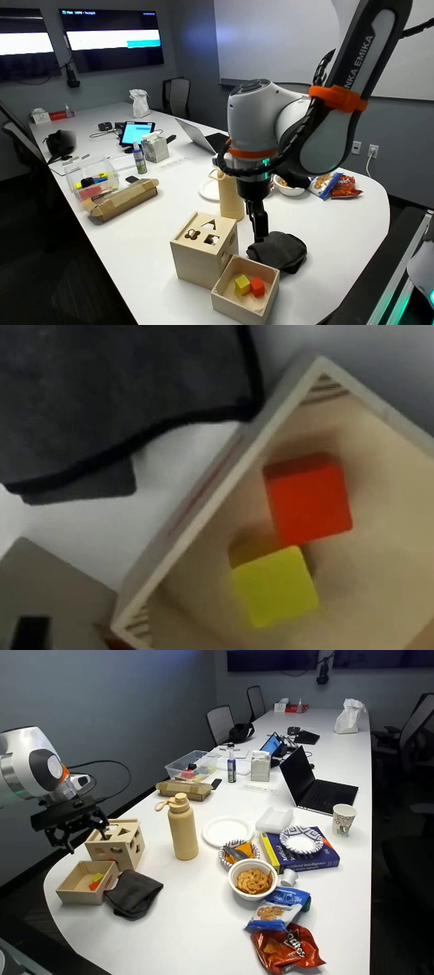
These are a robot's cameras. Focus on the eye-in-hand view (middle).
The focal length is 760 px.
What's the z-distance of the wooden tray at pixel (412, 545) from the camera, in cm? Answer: about 35.1 cm
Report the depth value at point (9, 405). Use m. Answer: about 0.289 m
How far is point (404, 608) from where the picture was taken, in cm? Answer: about 35.8 cm
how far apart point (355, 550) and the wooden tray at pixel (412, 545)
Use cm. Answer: about 2.4 cm
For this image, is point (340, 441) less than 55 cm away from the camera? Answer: yes
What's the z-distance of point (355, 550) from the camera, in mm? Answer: about 351 mm
